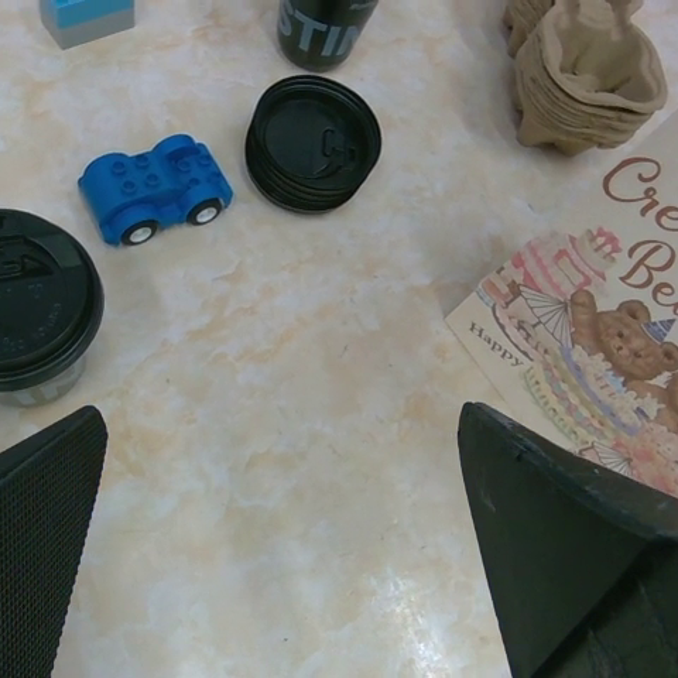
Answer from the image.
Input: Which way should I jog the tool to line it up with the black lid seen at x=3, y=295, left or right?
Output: left
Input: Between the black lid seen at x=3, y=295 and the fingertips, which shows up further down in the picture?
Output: the fingertips
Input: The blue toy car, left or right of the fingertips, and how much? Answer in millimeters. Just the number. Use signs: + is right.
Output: -81
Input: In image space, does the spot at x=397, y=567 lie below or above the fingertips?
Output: below
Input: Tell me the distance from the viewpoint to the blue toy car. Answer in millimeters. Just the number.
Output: 395
